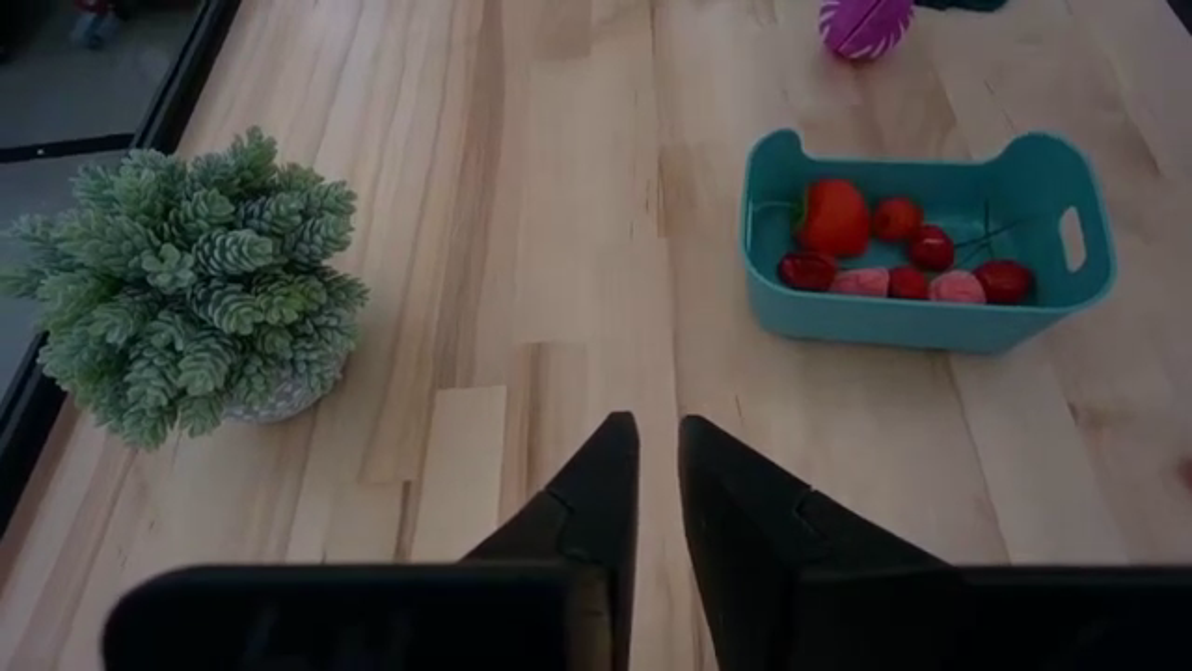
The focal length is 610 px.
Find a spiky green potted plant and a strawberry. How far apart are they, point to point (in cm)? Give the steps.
Spiky green potted plant: pixel (200, 306), depth: about 25.0 cm
Strawberry: pixel (833, 224), depth: about 31.8 cm
Difference in the image plane: about 29.4 cm
Depth difference = 31.8 - 25.0 = 6.8 cm
Distance = sqrt(difference in the image plane^2 + depth difference^2) = sqrt(29.4^2 + 6.8^2) = 30.2 cm
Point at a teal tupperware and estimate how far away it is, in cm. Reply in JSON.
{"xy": [999, 198], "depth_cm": 31.2}
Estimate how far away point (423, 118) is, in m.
0.449
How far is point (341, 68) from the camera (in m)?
0.495
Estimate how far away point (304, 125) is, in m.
0.464
